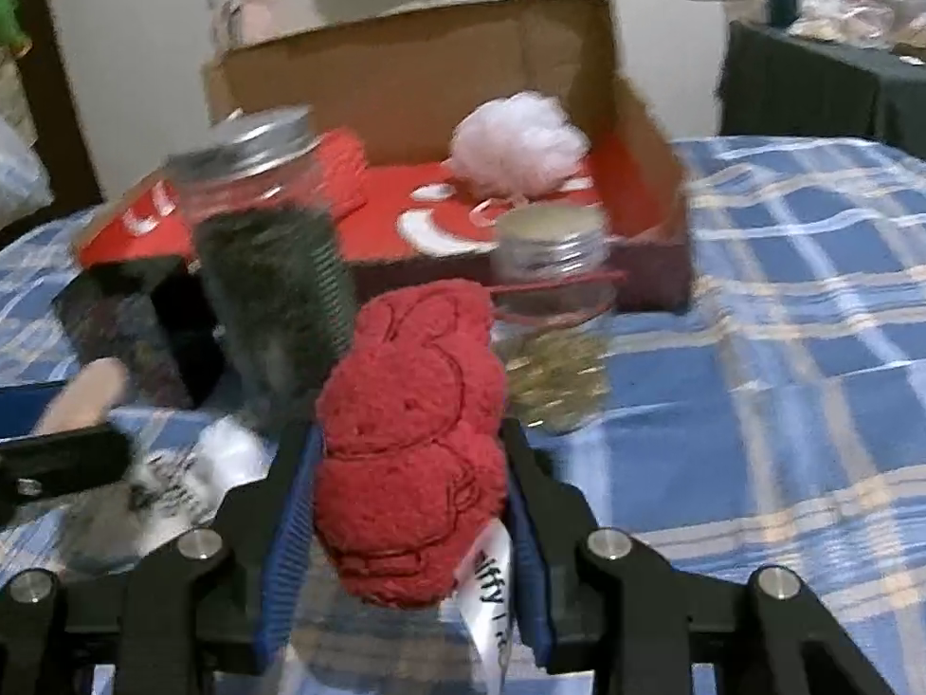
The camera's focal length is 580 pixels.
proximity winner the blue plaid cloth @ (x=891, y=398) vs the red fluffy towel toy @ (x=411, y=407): The red fluffy towel toy.
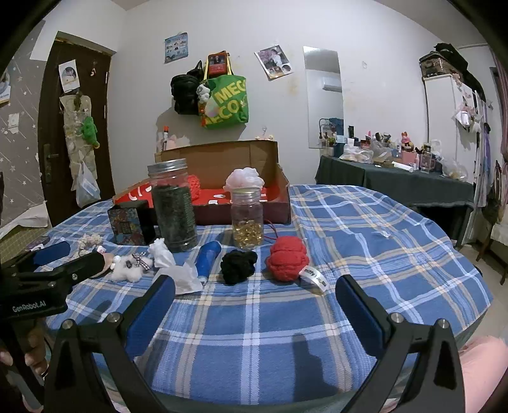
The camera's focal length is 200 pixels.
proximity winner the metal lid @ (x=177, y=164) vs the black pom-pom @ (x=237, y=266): The black pom-pom.
